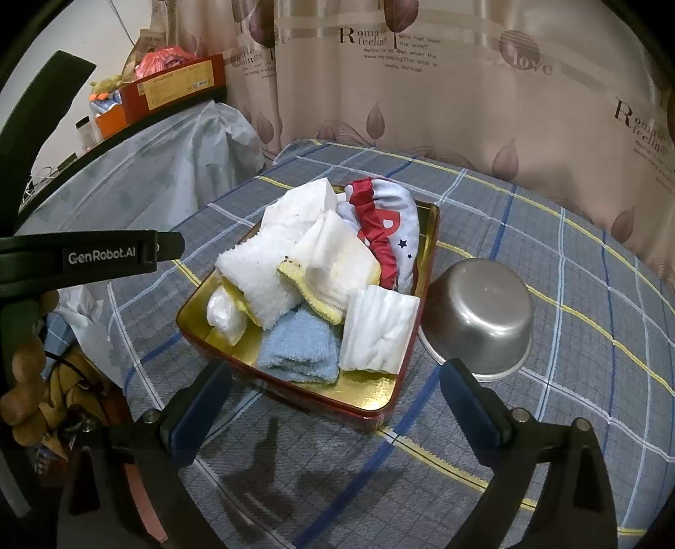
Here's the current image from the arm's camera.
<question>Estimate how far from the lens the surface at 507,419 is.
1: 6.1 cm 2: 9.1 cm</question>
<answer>1</answer>
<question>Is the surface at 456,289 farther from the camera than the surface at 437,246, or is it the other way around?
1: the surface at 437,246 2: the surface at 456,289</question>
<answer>1</answer>
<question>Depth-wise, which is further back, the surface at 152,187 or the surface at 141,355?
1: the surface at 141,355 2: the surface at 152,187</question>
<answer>2</answer>
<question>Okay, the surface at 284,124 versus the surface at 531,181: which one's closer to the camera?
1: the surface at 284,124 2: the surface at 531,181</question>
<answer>2</answer>
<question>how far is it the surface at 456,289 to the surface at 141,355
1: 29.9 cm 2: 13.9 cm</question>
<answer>1</answer>
